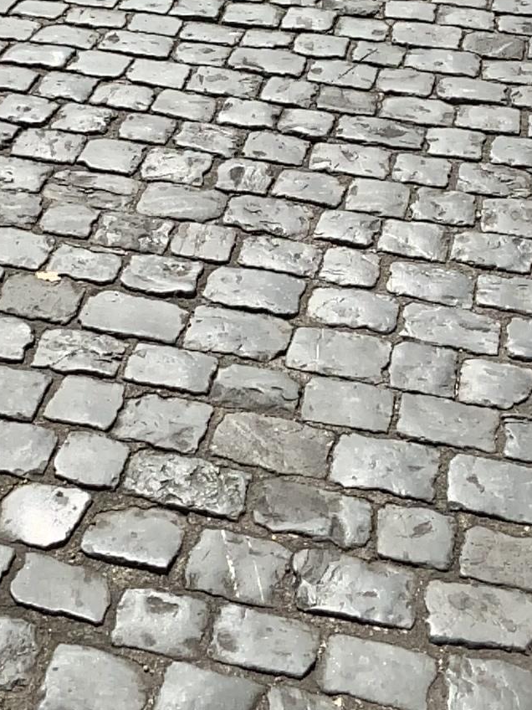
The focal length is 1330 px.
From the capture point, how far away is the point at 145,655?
1885mm

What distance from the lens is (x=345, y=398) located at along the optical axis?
2294 millimetres

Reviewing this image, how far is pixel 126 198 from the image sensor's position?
2705 millimetres

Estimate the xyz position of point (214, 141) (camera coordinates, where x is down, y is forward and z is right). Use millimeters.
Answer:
(-465, 2884, -110)

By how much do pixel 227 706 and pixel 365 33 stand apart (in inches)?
77.2

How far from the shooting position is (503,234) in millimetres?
2663

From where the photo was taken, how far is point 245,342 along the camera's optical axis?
2.39 meters

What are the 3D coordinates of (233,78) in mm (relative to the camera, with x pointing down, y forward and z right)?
(-648, 3098, -74)

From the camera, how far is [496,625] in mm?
1958

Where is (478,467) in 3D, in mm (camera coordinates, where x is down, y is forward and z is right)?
(176, 2188, 335)

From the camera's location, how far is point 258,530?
2.07m

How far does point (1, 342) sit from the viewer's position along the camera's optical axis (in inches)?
92.3

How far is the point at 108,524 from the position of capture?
2059 millimetres
